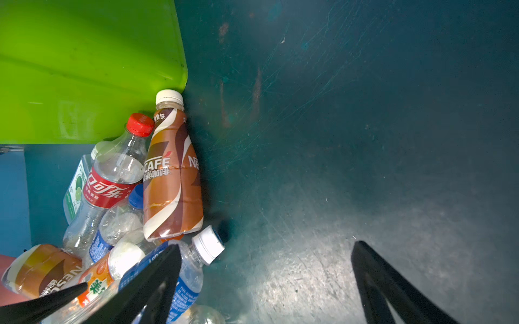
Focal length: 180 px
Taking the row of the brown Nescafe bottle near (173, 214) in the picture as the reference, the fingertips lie below it.
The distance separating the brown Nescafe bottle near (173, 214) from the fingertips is 0.117 m.
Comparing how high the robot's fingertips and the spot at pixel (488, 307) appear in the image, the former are higher.
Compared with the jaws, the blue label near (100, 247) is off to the left.
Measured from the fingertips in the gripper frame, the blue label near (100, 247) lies 0.212 m to the left, 0.132 m down and 0.102 m forward.
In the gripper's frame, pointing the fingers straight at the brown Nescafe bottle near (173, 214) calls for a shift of 0.083 m to the left and 0.045 m down.
